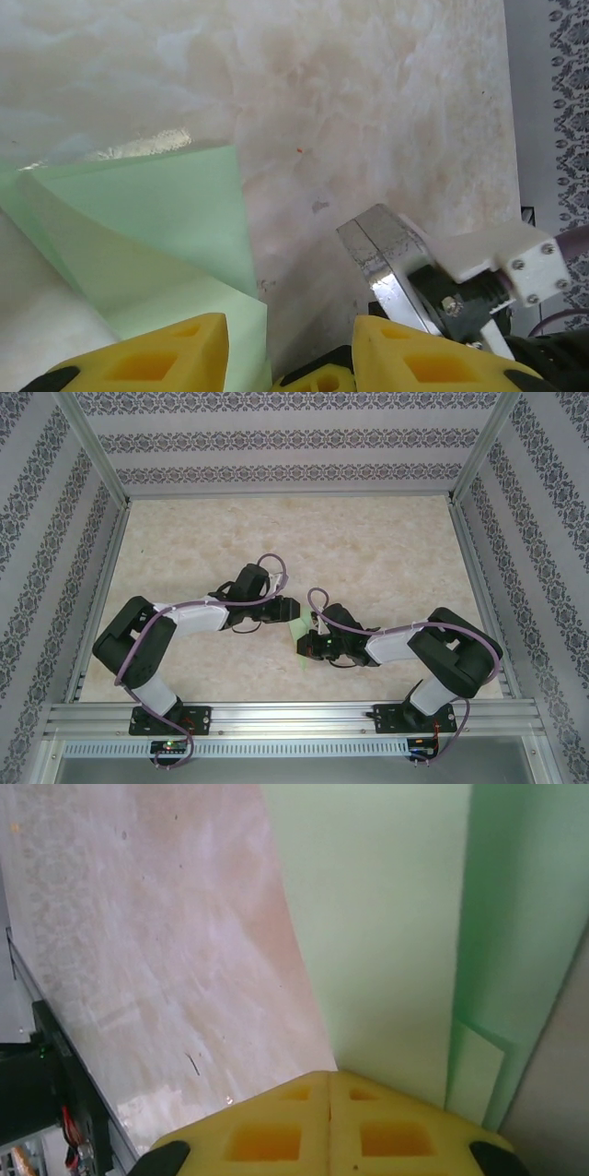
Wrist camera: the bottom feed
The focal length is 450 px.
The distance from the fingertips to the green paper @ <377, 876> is 0.048 metres.
